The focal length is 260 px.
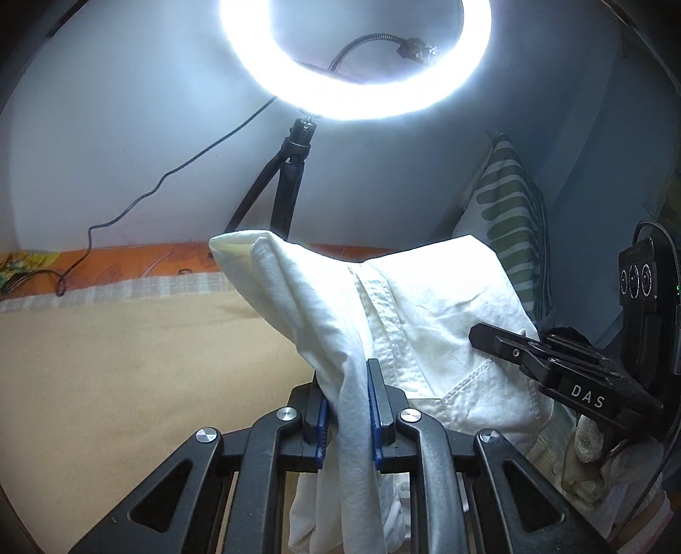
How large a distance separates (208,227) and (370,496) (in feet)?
1.175

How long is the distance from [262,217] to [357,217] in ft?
0.624

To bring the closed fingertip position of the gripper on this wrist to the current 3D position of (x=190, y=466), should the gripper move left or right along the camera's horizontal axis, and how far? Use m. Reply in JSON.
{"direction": "left", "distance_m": 0.042}

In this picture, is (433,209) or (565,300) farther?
(565,300)

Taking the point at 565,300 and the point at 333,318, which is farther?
the point at 565,300

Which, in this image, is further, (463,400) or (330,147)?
(330,147)

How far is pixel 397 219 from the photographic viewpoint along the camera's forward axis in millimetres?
541

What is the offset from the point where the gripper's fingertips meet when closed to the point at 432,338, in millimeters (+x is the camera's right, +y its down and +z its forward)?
(64, -4, 47)

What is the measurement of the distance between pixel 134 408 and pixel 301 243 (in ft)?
1.195

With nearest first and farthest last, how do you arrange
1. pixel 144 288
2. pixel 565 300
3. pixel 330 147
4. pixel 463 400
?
pixel 463 400
pixel 144 288
pixel 330 147
pixel 565 300

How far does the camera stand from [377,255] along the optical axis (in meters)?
0.550

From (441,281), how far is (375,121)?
0.295 m

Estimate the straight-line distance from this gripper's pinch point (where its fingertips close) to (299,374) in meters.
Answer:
0.120

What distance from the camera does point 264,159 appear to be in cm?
29.4

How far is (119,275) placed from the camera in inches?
8.71

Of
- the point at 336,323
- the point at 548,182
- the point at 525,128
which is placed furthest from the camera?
the point at 548,182

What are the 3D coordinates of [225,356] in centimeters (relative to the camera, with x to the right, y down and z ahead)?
(-10.6, 5.6, 21.5)

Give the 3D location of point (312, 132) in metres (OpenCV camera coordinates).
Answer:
(-0.034, -0.177, 0.246)

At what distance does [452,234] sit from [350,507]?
67.3cm

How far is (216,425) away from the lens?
0.166 m

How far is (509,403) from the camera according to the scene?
0.148 m

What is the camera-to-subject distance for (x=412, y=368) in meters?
0.172

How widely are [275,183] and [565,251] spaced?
1.235 m

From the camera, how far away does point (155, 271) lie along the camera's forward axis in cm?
25.2

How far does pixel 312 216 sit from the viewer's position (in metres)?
0.417

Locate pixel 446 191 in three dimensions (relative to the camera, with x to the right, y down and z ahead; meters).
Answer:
(0.245, -0.247, 0.555)

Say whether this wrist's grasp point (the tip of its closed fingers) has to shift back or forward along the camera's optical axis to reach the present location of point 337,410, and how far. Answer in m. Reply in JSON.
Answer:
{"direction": "back", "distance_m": 0.045}
